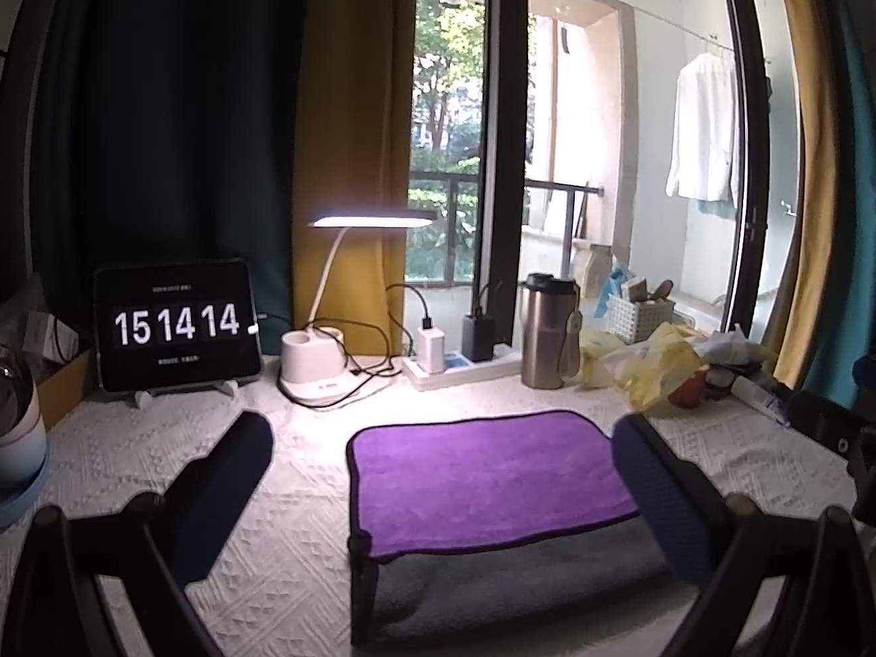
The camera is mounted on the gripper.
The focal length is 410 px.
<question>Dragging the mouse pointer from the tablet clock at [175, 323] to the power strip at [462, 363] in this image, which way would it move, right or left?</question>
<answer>right</answer>
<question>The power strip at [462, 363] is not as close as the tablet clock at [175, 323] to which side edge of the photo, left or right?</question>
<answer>left</answer>
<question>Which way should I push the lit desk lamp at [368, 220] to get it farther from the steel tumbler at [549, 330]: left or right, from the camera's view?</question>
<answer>left</answer>
